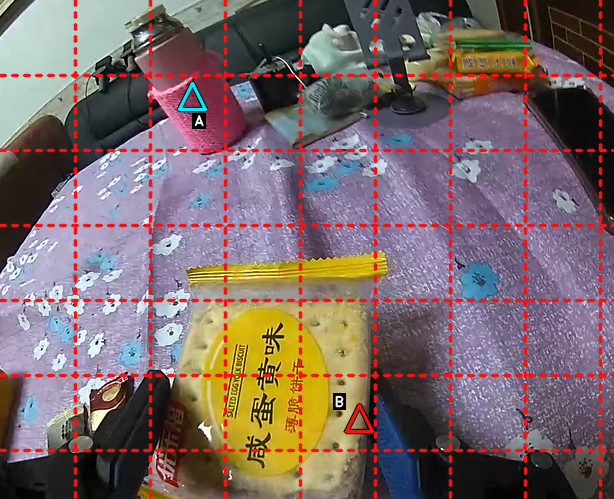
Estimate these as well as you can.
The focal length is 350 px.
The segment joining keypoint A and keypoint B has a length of 341 millimeters.
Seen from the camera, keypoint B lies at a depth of 90 millimeters.
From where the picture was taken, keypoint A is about 324 millimeters away.
